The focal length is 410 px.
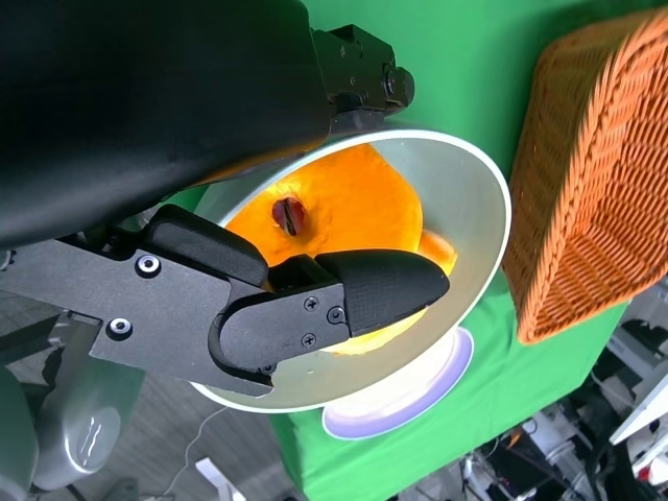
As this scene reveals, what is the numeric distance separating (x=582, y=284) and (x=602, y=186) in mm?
100

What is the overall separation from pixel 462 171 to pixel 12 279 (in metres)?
0.203

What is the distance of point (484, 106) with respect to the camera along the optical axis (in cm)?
30.5

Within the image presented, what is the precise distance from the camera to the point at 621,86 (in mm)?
236

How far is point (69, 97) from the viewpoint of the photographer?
0.205 ft

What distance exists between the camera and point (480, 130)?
32.0 cm

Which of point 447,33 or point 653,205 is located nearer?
point 447,33

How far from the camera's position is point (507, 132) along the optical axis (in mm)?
331

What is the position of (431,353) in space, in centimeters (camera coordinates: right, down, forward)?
(11.1, 12.5, 50.4)

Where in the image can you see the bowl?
(476, 239)

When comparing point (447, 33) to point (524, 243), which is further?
point (524, 243)

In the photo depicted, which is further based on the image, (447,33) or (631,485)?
(631,485)

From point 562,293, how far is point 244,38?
414 mm

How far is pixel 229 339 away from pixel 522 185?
0.971 feet

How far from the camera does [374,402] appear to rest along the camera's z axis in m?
0.513

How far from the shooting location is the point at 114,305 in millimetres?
94

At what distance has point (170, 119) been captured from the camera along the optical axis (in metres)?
0.073

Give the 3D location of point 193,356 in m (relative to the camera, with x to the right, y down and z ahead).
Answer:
(-0.039, 0.028, 0.109)
